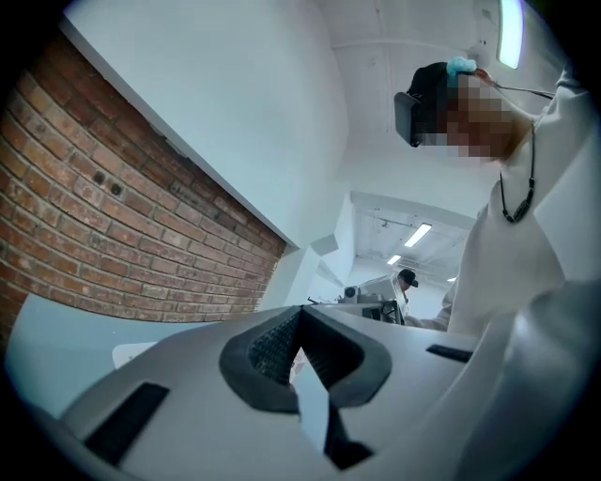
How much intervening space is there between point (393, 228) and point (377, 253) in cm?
202.2

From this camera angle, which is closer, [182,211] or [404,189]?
[182,211]

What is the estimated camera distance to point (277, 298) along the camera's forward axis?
1.05 meters

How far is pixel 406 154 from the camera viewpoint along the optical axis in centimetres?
125.6

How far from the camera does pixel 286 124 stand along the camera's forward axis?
2.272 ft

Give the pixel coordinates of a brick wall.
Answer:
(123, 245)

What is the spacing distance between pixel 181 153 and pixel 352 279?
20.522 ft

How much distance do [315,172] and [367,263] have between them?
5.59 meters

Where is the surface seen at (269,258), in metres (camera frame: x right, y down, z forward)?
(-0.251, 0.164, 1.067)

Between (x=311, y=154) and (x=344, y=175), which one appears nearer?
(x=311, y=154)

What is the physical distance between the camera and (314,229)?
3.865 feet

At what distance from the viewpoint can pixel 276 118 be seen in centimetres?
61.1

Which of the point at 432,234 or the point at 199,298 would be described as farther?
the point at 432,234

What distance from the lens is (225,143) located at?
1.424ft

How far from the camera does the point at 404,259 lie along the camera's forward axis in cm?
491.5

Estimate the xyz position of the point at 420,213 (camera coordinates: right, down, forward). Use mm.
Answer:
(1210, -246, 1200)

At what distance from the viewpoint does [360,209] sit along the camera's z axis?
3133 millimetres

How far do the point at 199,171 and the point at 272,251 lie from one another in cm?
73.5
